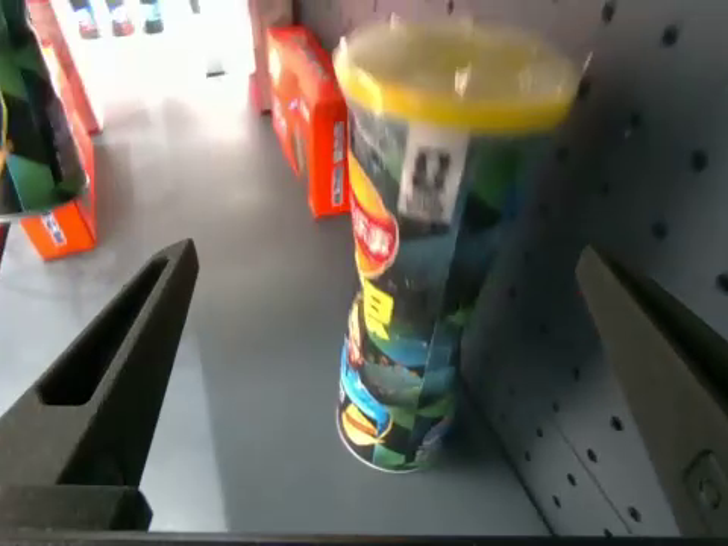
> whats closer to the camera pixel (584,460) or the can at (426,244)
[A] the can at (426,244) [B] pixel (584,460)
[A]
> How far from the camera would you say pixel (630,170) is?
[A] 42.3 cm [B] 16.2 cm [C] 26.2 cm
[B]
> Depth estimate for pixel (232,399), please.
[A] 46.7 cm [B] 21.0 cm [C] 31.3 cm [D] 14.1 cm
[C]
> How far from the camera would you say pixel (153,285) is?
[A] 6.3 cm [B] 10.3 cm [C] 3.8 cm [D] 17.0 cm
[B]
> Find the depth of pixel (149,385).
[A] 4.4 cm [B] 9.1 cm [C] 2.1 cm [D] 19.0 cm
[B]
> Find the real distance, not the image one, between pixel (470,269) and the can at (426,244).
2.2 cm
